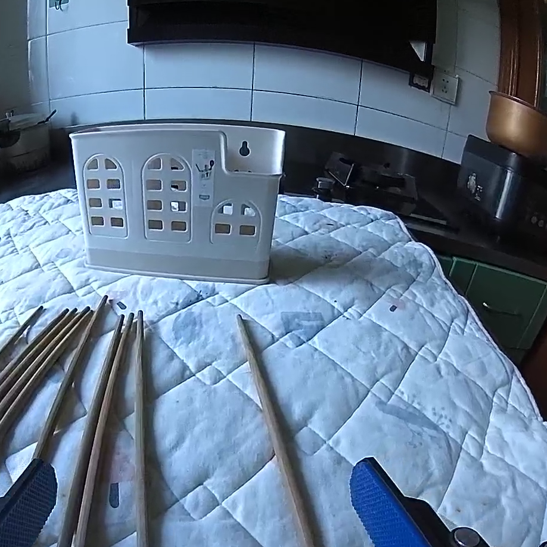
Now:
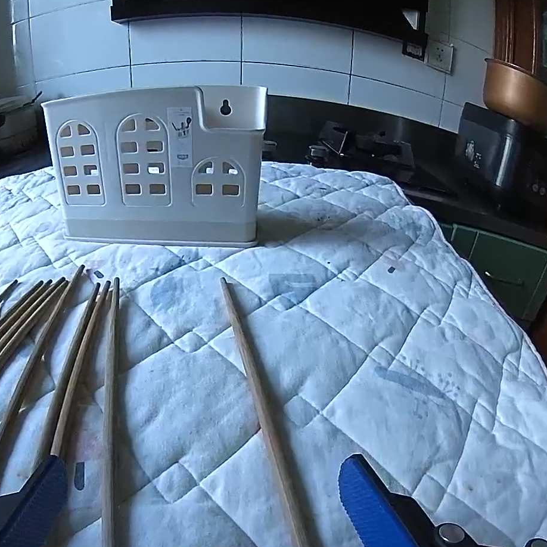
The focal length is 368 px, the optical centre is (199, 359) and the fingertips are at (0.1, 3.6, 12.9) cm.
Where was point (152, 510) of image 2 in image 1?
[181, 526]
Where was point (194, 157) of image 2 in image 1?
[215, 197]
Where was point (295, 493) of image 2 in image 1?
[305, 512]
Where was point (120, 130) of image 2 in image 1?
[146, 168]
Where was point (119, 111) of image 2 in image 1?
[146, 149]
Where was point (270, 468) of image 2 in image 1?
[284, 490]
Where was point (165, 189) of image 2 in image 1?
[186, 227]
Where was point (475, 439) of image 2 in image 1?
[464, 467]
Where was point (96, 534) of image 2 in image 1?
[131, 546]
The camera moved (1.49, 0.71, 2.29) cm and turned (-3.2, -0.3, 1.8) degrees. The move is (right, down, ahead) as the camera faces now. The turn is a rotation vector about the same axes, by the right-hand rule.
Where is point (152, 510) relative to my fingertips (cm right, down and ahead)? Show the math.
Same point in image 1: (181, 526)
Lens distortion: noticeable, but triangulation still works here
Without the rotation = (181, 526) rotated by (3.2, 0.3, -1.8) degrees = (188, 502)
Shift in x = 188 - 152 = 36 px
Pixels from centre = 188 - 199 = -11 px
Depth = (focal length × move right - pixels from centre × move ahead) / shift = (368 × 1.49 - (-11) × 2.29) / 36 = (548.32 - (-25.19)) / 36 = 573.51 / 36 = 15.9 cm
Right of the camera ≈ -2.2 cm
Down from the camera ≈ 6.9 cm
From the fingertips = (right, down, depth) - fingertips = (-2.2, 6.9, 15.9) - (0.1, 3.6, 12.9) = (-2.3, 3.3, 3.0) cm
Between the fingers? no
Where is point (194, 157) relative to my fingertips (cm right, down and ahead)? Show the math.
Same point in image 1: (215, 197)
Lens distortion: too large to triangulate
Depth by eye ≈ 26.5 cm
Right of the camera ≈ -0.4 cm
Down from the camera ≈ -16.4 cm
From the fingertips = (right, down, depth) - fingertips = (-0.4, -16.4, 26.5) - (0.1, 3.6, 12.9) = (-0.5, -20.0, 13.6) cm
Between the fingers? no
